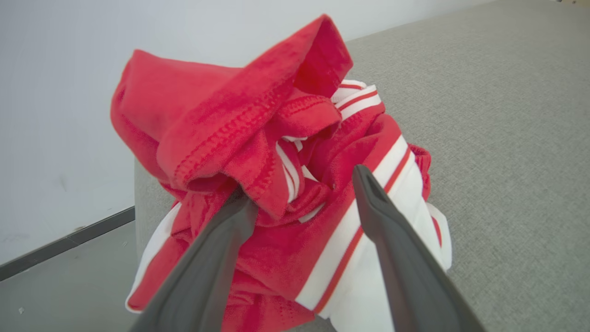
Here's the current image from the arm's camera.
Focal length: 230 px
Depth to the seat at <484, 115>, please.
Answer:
23.3 centimetres.
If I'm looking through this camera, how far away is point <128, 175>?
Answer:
54.8 centimetres.
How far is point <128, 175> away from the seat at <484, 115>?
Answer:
68.7 centimetres.
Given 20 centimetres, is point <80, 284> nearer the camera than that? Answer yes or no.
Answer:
No.
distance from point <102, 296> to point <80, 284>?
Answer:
6.7 centimetres.
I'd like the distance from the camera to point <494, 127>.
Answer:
22.3 centimetres.
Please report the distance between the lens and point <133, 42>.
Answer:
37.4 centimetres.
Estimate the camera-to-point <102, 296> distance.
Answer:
44.7 centimetres.
